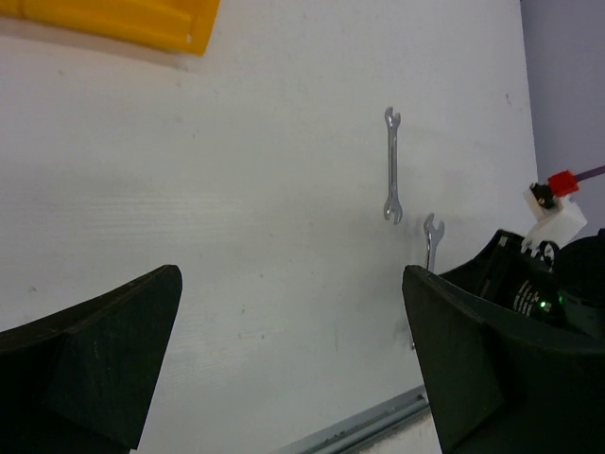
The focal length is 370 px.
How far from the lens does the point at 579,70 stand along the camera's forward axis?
72.2cm

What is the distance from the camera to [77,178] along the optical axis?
0.860ft

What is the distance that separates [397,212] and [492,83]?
386 millimetres

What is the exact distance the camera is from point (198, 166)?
318 mm

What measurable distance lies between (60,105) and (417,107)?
0.43 meters

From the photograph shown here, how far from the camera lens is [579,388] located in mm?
54

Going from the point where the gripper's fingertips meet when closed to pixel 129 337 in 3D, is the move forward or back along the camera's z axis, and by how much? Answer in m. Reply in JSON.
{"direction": "back", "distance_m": 0.043}

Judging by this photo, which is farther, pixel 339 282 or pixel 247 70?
pixel 339 282

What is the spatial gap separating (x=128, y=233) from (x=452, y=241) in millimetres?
436

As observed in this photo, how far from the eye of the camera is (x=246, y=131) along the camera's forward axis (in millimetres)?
349

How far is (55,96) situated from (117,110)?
0.04 metres

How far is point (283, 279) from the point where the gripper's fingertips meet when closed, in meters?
0.21

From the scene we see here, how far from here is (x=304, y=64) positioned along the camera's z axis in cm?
40.0

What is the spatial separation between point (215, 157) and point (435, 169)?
334mm

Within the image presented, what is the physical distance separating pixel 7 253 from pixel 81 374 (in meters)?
0.21

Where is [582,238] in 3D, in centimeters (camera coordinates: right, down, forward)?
(20.1, 0.5, 26.3)

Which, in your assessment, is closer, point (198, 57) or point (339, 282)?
point (198, 57)

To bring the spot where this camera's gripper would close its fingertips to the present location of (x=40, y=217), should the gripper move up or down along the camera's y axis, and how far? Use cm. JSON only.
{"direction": "up", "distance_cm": 2.7}

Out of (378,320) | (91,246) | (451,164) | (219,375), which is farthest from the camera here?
(451,164)

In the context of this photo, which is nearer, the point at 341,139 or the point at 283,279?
the point at 283,279

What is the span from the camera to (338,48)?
0.43m

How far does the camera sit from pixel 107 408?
0.314 feet

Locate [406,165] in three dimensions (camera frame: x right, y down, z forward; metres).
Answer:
(0.134, -0.089, 0.489)

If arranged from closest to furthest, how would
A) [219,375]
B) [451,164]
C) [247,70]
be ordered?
[219,375] < [247,70] < [451,164]

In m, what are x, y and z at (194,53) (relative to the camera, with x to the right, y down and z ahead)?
(-0.091, -0.146, 0.300)

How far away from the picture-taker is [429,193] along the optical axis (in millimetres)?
515

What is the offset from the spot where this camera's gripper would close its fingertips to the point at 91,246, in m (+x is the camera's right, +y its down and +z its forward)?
(-0.148, -0.006, 0.115)
